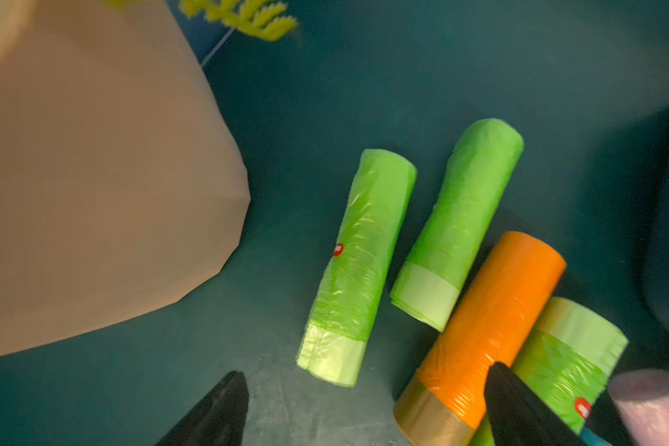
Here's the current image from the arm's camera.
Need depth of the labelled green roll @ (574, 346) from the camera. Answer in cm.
17.2 centimetres.
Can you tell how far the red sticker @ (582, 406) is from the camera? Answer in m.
0.166 metres.
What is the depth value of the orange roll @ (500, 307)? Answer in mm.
183 millimetres.
